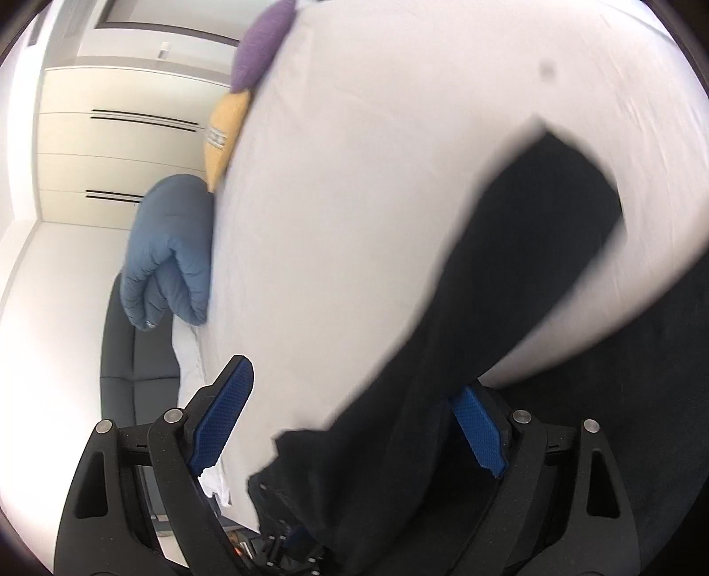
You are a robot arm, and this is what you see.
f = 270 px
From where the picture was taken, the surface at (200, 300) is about 81 centimetres away.
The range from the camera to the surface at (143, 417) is 117 centimetres.
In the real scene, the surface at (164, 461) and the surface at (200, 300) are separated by 88 centimetres, point to point.
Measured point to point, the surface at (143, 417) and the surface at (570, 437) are 185 centimetres apart.
